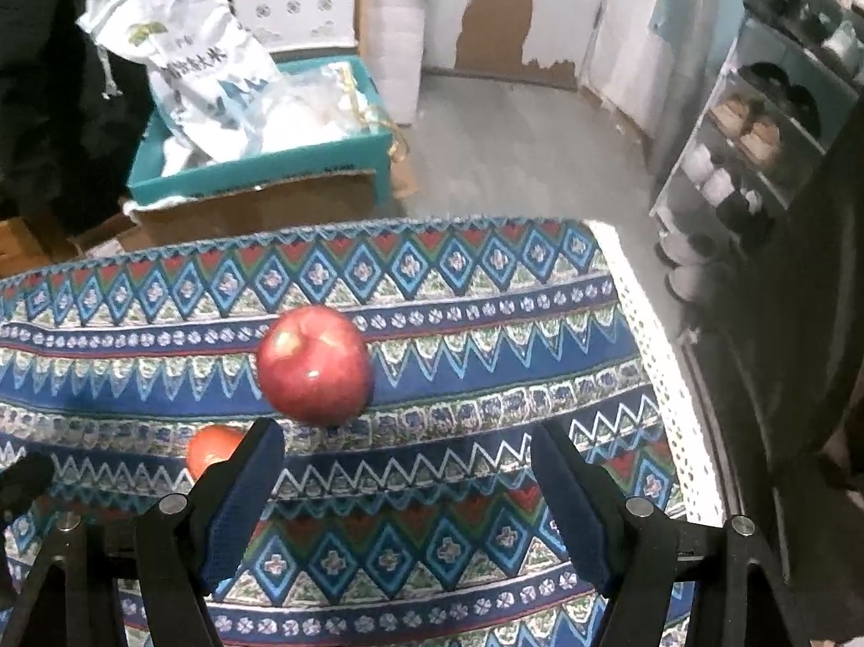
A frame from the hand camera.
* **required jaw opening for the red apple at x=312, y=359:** 6.6 cm.
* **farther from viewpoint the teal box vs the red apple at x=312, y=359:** The teal box.
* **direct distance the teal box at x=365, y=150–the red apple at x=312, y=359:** 34.2 cm.
